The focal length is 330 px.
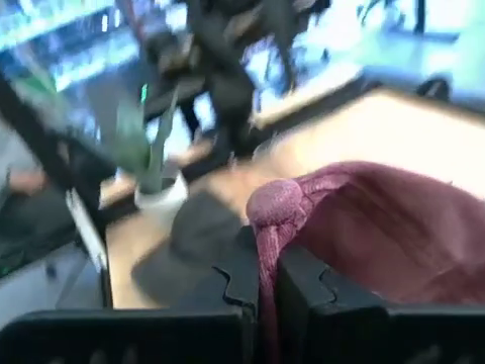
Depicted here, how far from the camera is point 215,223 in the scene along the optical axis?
1.756 feet

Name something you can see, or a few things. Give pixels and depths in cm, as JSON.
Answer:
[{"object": "maroon hat", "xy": [272, 206], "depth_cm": 9.6}]

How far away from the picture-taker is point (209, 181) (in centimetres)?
72.0

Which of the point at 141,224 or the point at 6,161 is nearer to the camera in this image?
the point at 141,224

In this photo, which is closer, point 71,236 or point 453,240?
point 453,240

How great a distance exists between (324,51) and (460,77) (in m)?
1.46

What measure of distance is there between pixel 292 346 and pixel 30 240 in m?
0.80

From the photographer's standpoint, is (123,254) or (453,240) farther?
(123,254)

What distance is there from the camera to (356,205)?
0.448 feet

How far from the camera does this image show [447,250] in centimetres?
13.7

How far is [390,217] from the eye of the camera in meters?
0.14

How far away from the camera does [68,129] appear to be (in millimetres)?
571

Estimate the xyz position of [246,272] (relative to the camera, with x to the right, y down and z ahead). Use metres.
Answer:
(0.001, 0.020, 0.071)

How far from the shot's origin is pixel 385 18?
12.343 feet

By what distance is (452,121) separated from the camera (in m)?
0.64

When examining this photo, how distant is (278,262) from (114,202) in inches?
28.60

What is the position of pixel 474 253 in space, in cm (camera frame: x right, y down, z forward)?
(9.7, 3.0, 13.8)

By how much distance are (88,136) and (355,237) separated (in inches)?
20.42
